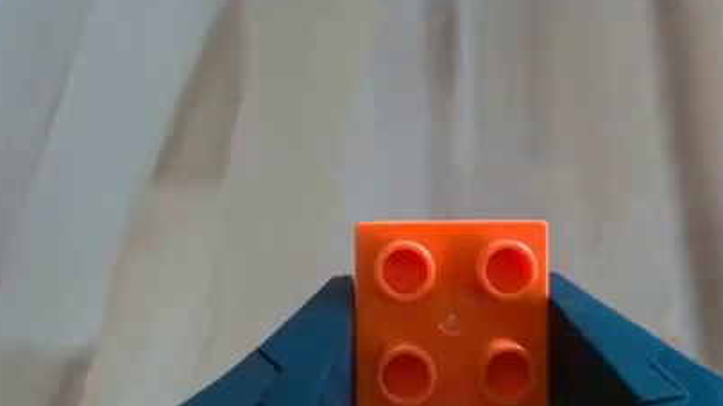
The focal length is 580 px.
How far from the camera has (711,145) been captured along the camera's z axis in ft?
0.768

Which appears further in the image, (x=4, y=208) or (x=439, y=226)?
(x=4, y=208)

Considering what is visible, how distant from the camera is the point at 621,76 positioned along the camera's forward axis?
0.819 ft

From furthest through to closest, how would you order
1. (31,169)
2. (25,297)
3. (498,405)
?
(31,169) → (25,297) → (498,405)

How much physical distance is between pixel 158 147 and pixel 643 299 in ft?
0.674

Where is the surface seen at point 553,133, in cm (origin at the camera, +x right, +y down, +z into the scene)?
(8.2, -2.9, 24.1)

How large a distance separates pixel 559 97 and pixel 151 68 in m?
0.184

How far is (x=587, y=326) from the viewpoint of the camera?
0.261ft

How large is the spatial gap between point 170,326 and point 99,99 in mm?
112

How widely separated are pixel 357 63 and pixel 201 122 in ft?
0.241

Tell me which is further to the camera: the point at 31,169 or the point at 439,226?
the point at 31,169

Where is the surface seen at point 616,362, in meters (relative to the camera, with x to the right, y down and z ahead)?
(0.031, 0.019, 0.069)

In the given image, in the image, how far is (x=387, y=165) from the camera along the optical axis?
24.1 centimetres

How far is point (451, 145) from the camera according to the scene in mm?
243

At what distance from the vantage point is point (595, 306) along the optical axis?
3.41 inches

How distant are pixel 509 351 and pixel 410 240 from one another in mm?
23

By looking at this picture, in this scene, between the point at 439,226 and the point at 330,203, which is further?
the point at 330,203

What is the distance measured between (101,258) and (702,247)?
0.236m

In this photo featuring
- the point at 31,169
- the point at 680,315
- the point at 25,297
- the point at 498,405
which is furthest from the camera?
the point at 31,169

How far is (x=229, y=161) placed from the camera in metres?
0.247

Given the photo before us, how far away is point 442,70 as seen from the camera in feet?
0.843

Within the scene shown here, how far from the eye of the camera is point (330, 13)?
0.897 feet

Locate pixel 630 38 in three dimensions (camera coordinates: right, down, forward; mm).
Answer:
(122, -75, 257)
